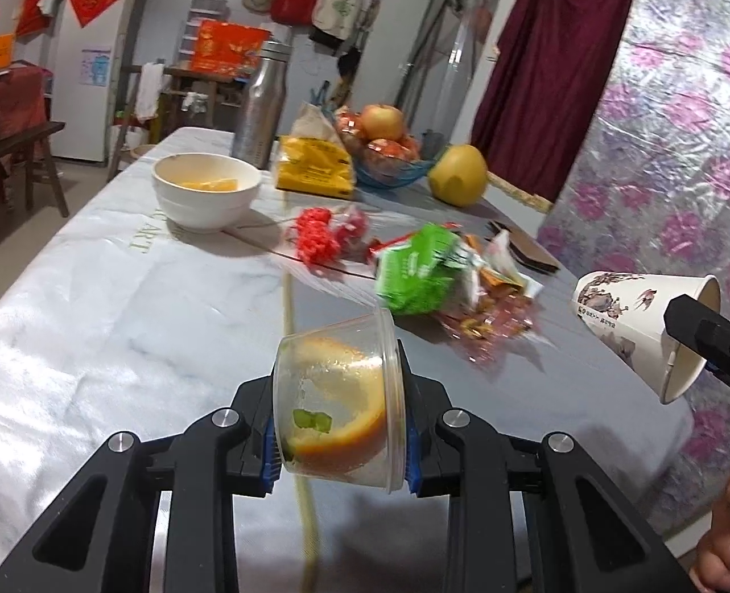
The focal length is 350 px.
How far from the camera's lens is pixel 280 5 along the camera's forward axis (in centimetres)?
161.7

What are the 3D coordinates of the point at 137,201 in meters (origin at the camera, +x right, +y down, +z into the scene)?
(-0.261, -0.105, 0.330)

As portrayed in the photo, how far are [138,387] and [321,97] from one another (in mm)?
2487

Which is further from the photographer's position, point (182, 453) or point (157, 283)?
point (157, 283)

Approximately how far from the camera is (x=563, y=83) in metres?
0.77

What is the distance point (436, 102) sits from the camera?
2.21 m

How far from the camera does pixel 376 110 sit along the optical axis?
56.1cm

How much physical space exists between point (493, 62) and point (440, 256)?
1280 millimetres

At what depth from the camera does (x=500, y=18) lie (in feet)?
3.34

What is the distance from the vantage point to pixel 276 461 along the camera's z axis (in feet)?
0.25

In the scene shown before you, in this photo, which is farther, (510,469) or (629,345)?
(629,345)

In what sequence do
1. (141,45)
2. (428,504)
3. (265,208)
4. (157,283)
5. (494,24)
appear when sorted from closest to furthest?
1. (428,504)
2. (157,283)
3. (265,208)
4. (494,24)
5. (141,45)

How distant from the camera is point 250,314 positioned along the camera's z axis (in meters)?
0.26

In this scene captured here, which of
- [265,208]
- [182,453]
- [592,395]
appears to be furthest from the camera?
[265,208]

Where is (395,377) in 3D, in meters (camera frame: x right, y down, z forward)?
(0.008, 0.021, 0.089)

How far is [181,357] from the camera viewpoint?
202mm

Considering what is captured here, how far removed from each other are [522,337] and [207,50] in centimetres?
214.4

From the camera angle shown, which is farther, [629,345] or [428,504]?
[428,504]

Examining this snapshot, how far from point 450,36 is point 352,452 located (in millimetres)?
2649

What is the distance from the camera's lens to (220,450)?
0.224ft

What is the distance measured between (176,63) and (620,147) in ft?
8.00

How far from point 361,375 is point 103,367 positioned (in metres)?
0.18

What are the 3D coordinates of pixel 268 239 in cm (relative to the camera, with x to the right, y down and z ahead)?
(-10.1, -5.9, 35.6)
